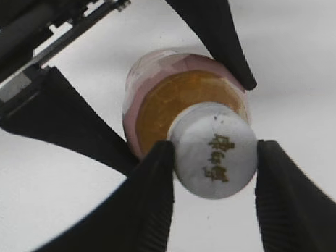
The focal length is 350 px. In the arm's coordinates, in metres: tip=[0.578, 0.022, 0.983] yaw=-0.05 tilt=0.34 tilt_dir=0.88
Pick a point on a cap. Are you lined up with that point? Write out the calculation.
Cap: pixel (214, 160)
Going straight down, the gripper lands at: (216, 168)
Error right in the picture ≈ -0.002 m
Error up in the picture ≈ 0.004 m
Picture right, in the arm's axes = (cos(yaw), sin(yaw)) = (cos(-0.05), sin(-0.05)) = (0.999, -0.050)
Picture up, in the arm's axes = (-sin(yaw), cos(yaw)) = (0.050, 0.999)
Move = error right * picture right + error up * picture up = -0.002 * (0.999, -0.050) + 0.004 * (0.050, 0.999) = (-0.002, 0.004) m
New position = tip + move = (0.578, 0.022) + (-0.002, 0.004) = (0.576, 0.026) m
Distance to move = sqrt((-0.002)^2 + 0.004^2) = 0.004 m
Lined up (within 0.02 m)? 0.004 < 0.02, so yes
